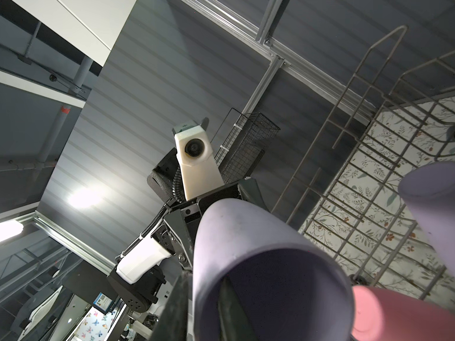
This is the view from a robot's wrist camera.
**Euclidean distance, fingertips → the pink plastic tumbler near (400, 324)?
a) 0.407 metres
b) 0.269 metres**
b

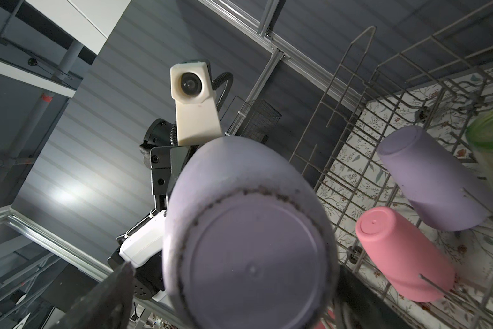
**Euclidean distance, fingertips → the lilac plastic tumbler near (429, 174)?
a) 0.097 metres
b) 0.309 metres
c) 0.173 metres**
b

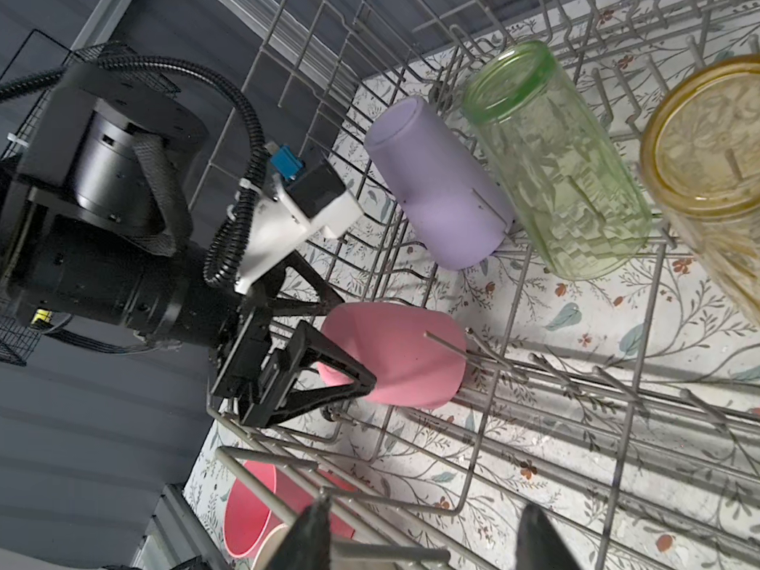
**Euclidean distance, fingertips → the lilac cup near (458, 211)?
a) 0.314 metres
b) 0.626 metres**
a

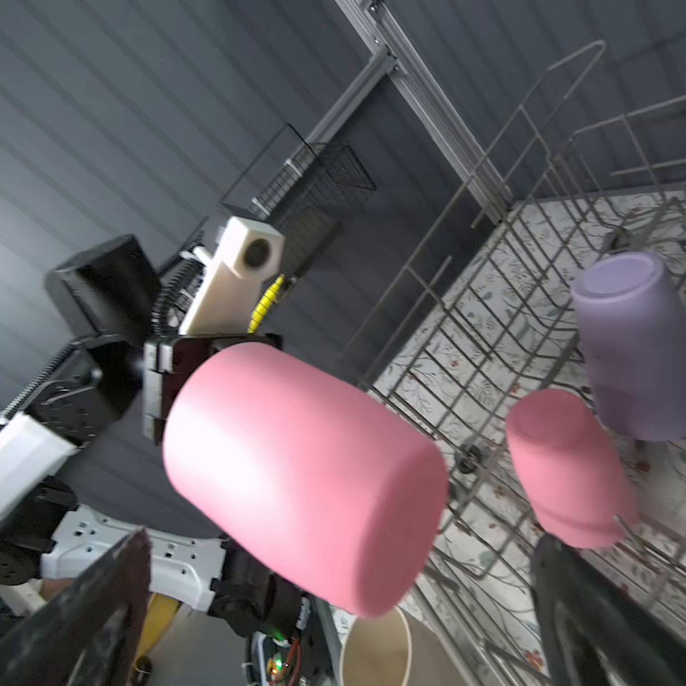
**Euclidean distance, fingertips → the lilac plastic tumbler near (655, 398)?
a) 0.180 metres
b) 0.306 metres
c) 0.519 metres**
b

